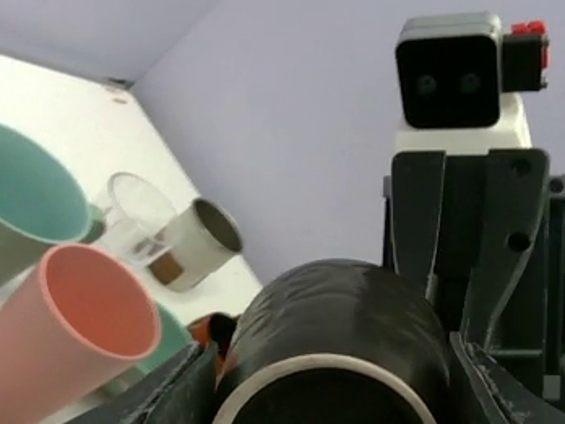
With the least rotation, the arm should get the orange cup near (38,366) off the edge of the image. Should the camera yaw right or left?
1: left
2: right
2
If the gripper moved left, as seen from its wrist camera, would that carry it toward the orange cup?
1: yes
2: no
1
